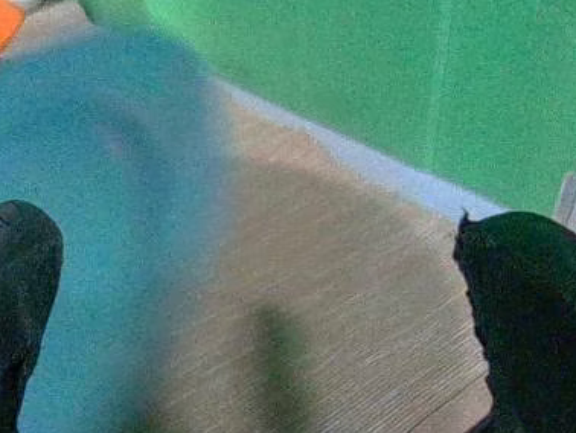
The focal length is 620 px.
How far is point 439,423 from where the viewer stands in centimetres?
18.6

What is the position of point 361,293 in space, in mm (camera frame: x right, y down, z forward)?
(26, 27, 226)

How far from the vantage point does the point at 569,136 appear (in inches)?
8.51

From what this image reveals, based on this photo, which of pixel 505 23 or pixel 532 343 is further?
pixel 505 23

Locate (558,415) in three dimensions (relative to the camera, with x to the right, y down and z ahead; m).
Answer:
(0.032, 0.024, 0.078)

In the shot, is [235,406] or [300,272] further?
[300,272]

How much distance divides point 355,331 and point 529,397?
0.130 m

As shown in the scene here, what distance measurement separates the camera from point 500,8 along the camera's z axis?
212mm

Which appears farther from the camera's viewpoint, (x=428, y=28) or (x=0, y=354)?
(x=428, y=28)

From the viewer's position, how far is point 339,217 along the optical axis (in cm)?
26.1

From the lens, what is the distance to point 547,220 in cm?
9.0

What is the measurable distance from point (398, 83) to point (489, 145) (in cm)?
4.7

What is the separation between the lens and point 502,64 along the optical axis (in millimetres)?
223

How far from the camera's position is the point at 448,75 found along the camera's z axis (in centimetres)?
24.2

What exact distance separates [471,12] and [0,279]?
0.639 ft

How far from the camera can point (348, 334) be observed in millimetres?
212

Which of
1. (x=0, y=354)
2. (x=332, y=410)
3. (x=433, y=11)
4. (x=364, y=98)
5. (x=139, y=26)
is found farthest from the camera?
(x=139, y=26)

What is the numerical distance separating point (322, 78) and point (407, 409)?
166 millimetres

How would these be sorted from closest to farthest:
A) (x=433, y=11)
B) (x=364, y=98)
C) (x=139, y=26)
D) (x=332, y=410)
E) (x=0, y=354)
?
(x=0, y=354) → (x=332, y=410) → (x=433, y=11) → (x=364, y=98) → (x=139, y=26)

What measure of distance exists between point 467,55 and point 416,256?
0.076 metres

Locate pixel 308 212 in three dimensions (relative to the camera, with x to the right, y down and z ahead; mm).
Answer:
(8, -2, 263)

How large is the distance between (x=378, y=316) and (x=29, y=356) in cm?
15.1

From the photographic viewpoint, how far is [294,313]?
8.66 inches
